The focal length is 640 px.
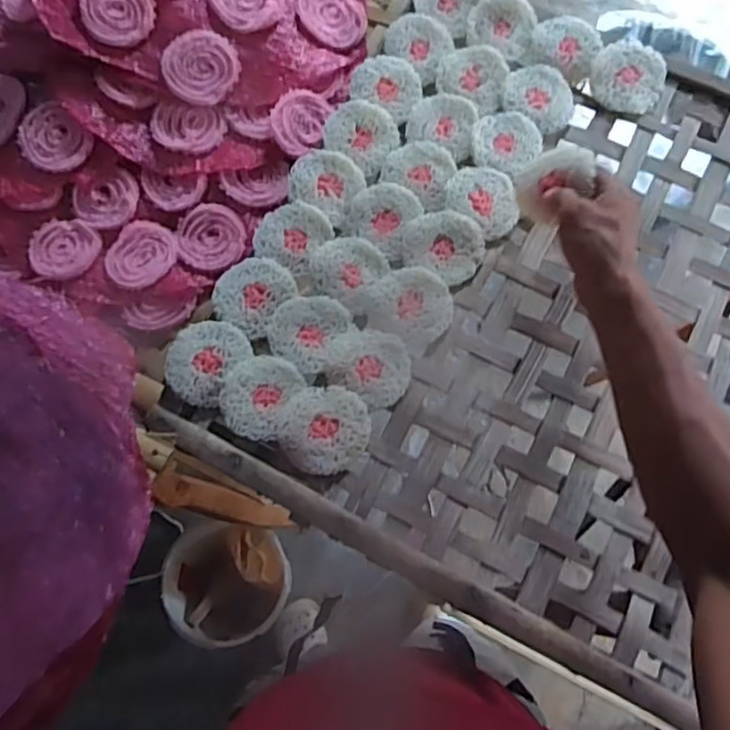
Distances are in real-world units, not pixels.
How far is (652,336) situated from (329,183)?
0.334 metres

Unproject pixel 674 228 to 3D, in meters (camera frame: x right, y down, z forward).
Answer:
(0.306, -0.136, 0.633)

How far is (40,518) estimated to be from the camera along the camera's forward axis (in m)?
0.521

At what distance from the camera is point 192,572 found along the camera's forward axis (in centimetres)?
128.6

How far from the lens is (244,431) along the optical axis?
22.19 inches

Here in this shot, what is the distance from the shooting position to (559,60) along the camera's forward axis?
2.208 ft

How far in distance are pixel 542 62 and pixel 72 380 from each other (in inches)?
22.14

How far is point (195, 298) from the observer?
629mm

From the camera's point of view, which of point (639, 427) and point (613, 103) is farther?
point (613, 103)

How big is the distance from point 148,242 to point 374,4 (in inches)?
14.77

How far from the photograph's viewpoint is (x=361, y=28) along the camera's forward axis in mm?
716

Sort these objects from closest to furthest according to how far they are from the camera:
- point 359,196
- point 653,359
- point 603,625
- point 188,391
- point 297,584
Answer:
point 653,359, point 603,625, point 188,391, point 359,196, point 297,584

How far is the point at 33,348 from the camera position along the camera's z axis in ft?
1.812

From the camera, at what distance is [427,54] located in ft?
2.217

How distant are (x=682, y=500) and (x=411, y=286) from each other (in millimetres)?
296

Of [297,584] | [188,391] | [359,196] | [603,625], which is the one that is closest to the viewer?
[603,625]

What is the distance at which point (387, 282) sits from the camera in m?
0.608

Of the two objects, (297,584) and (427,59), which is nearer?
(427,59)

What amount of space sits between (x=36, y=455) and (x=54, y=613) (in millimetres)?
129

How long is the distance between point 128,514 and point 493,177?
0.459 meters

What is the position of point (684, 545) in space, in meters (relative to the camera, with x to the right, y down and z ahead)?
(0.212, 0.120, 0.424)

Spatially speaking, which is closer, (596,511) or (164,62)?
(596,511)

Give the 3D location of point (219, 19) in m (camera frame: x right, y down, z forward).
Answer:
(-0.151, -0.357, 0.665)
